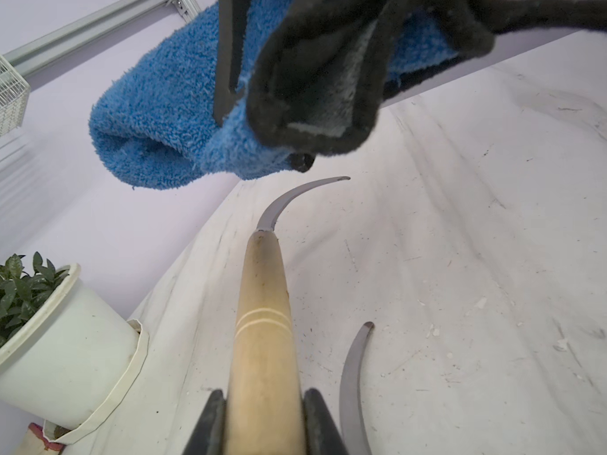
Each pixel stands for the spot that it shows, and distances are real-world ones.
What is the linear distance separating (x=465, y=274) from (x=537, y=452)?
4.49 inches

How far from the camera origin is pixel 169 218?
604mm

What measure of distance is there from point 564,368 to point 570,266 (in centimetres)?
7.0

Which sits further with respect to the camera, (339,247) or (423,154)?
(423,154)

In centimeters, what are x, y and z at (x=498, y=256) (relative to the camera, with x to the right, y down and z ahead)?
(14.6, 2.1, 24.6)

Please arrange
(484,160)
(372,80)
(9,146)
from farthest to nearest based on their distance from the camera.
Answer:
(9,146) → (484,160) → (372,80)

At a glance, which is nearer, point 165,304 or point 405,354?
point 405,354

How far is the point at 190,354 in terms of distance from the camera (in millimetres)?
343

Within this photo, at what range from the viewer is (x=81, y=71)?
1.643 feet

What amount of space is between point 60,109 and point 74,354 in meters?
0.395

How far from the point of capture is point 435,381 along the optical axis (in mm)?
201

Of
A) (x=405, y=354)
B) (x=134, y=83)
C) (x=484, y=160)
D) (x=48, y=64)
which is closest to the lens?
(x=134, y=83)

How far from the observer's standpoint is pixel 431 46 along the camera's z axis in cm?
9.4

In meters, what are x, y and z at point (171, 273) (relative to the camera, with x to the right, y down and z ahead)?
(-0.253, 0.083, 0.542)

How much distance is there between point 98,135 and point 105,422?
0.349m

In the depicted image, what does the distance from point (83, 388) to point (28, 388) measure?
2.07 inches

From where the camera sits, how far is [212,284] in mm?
435

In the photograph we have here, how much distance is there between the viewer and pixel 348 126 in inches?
3.66

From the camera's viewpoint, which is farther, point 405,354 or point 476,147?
point 476,147

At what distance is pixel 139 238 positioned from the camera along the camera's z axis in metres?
0.553

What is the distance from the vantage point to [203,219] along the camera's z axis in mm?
666

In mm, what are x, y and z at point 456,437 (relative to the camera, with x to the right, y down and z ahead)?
(84, 111, 175)

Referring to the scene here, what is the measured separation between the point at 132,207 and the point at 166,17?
405 millimetres
